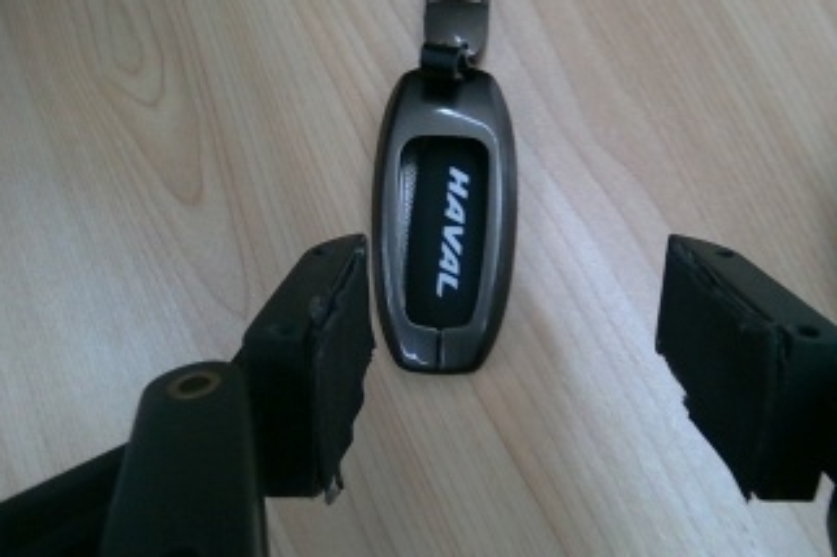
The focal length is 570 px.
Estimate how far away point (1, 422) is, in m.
0.17
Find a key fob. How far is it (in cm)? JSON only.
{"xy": [445, 162], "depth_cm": 16.3}
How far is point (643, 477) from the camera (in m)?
0.16
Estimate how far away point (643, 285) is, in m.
0.17
